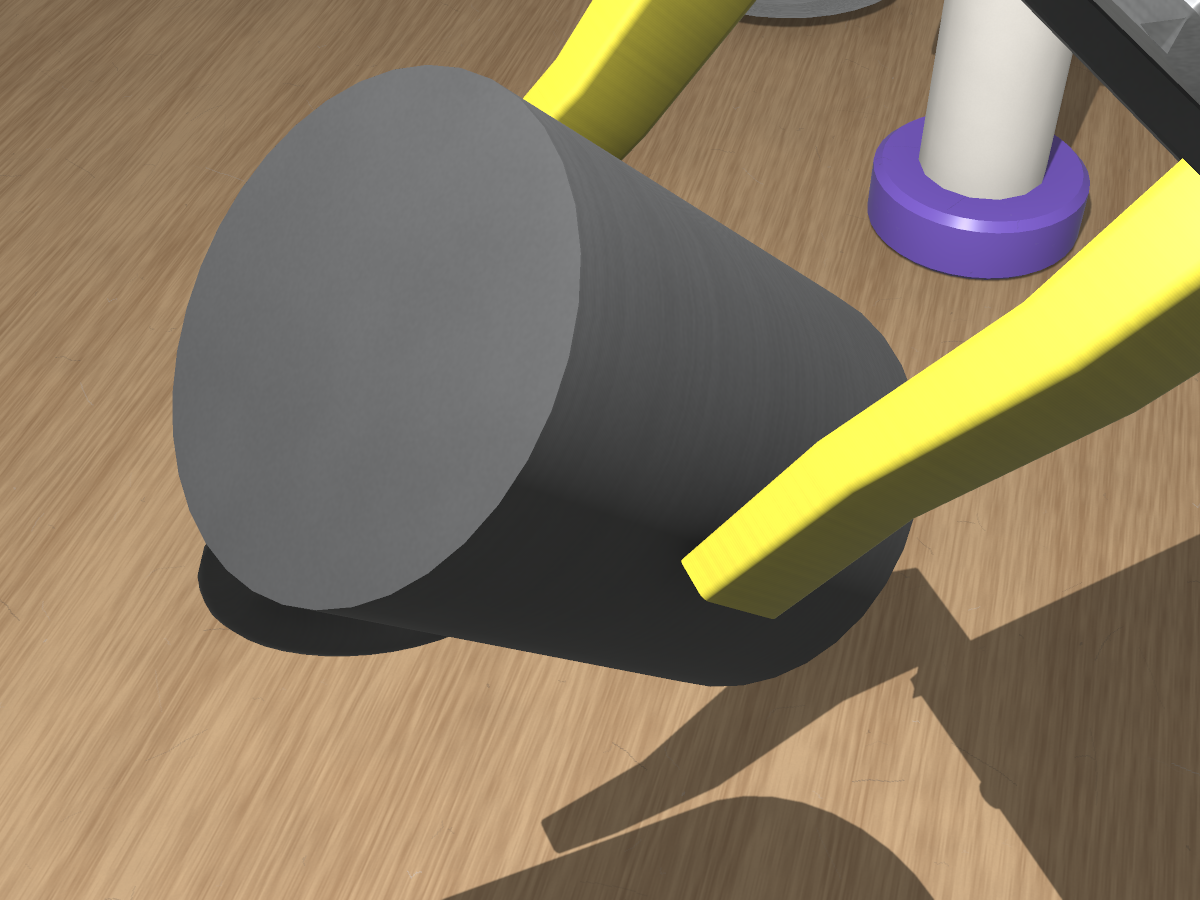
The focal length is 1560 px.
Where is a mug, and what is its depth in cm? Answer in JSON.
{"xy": [500, 395], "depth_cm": 19.2}
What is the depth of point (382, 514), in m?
0.199
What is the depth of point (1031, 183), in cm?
76.4
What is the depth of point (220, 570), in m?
0.247
